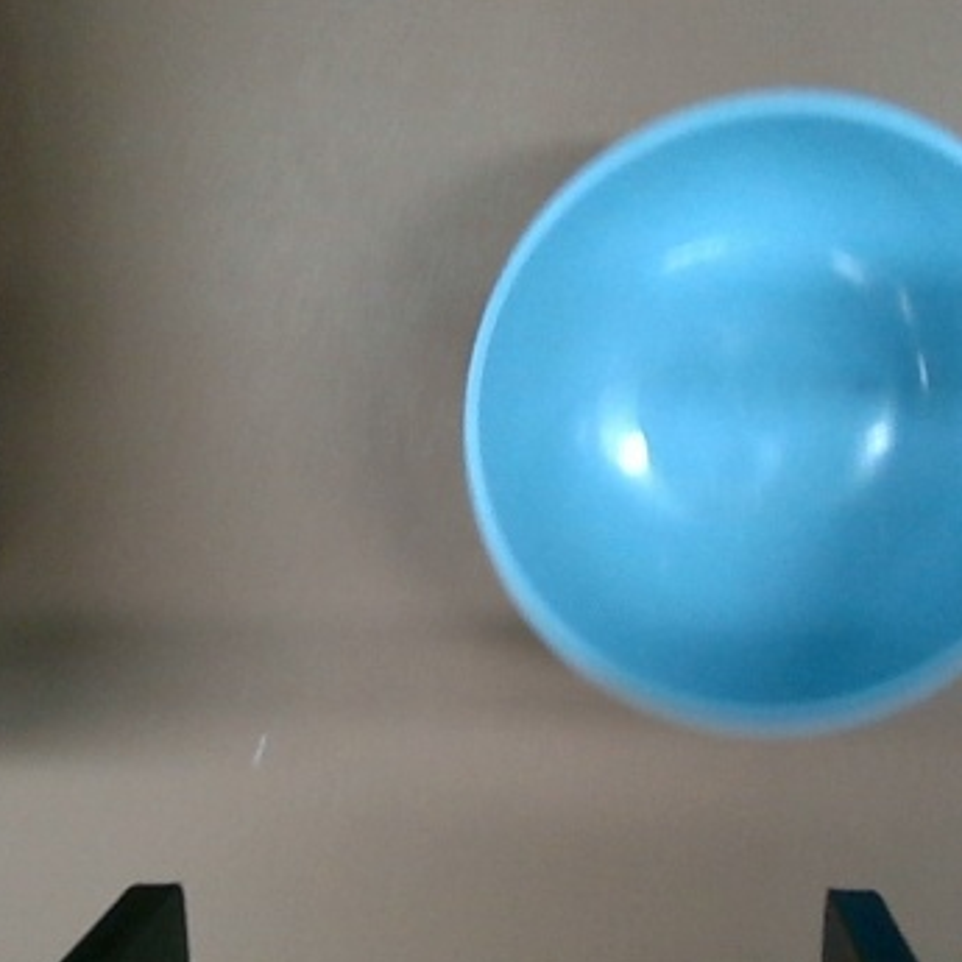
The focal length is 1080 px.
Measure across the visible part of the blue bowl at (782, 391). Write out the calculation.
Real size ≈ 13.3 cm
Edge pixels: (780, 93), (780, 731)
Apparent size = 731 − 93 = 638 px
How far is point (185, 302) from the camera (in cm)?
26.4
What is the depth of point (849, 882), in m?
0.301
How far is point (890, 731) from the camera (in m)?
0.292
